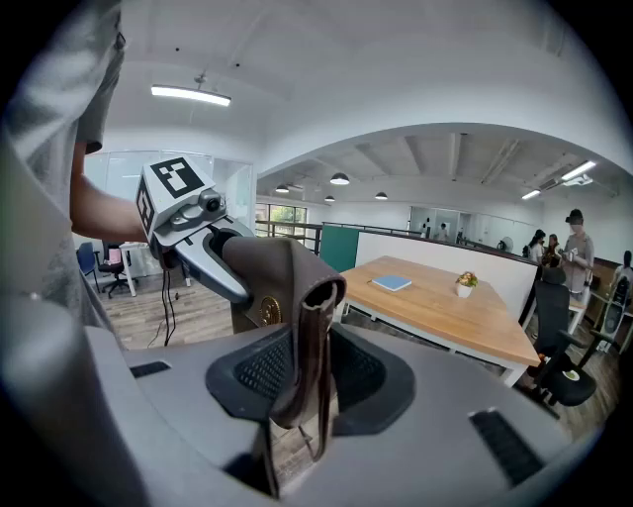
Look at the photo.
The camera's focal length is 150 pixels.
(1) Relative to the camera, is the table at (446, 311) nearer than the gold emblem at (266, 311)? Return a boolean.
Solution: False
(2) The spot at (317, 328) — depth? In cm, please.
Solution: 8.8 centimetres.
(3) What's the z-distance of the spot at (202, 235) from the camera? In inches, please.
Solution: 6.2 inches.
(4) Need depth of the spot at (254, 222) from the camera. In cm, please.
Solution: 354.3 centimetres.
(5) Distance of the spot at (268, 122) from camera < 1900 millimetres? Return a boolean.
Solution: False
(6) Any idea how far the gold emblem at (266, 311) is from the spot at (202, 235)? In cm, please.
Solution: 12.7 centimetres.
